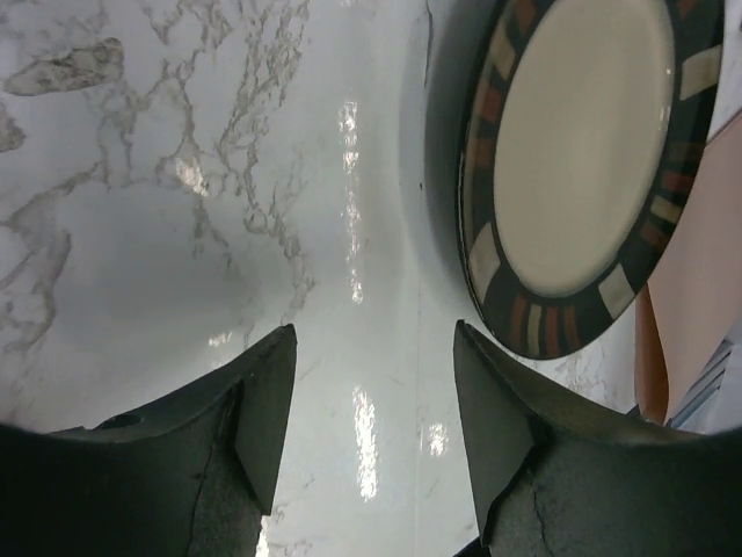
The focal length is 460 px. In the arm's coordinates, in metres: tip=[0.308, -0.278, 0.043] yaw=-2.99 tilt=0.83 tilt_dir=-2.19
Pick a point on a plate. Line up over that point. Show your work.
Plate: at (591, 109)
Going straight down, the gripper lands at: (321, 307)
Offset right in the picture ≈ 0.154 m
Offset up in the picture ≈ 0.074 m
Picture right, in the arm's axes = (cos(yaw), sin(yaw)) = (cos(-2.99), sin(-2.99)) = (-0.989, -0.151)
Picture up, in the arm's axes = (-sin(yaw), cos(yaw)) = (0.151, -0.989)
Move = offset right * picture right + offset up * picture up = 0.154 * (-0.989, -0.151) + 0.074 * (0.151, -0.989) = (-0.141, -0.096) m
Target = tip + move = (0.308, -0.278) + (-0.141, -0.096) = (0.167, -0.374) m
Length of the move = sqrt((-0.141)^2 + (-0.096)^2) = 0.171 m
Lined up before the move (within 0.02 m)? 0.171 >= 0.02, so no
